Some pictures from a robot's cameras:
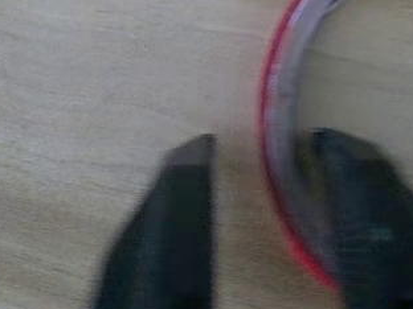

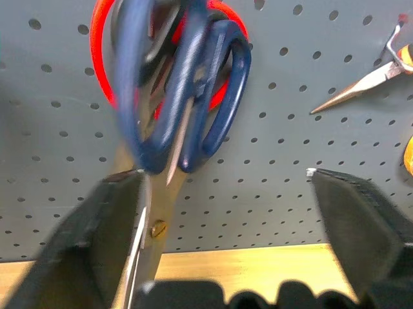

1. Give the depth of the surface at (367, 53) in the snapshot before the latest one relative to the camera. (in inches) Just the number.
4.3
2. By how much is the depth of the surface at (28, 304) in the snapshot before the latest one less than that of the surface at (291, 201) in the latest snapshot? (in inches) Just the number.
5.7
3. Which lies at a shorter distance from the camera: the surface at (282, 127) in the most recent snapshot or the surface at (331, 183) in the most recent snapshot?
surface at (331, 183) in the most recent snapshot
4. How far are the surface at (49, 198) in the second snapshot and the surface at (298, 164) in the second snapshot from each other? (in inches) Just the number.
9.0
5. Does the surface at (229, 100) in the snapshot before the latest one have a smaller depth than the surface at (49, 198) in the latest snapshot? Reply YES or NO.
YES
